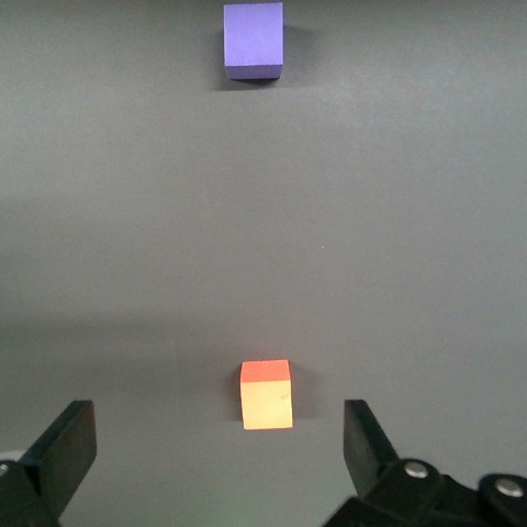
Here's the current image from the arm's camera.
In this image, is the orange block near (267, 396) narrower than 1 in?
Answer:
Nope.
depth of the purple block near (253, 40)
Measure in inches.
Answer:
Estimated at 17.4 in.
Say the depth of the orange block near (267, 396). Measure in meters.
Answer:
Its depth is about 0.514 m.
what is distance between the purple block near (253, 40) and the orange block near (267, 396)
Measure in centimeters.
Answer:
Just about 40.2 cm.
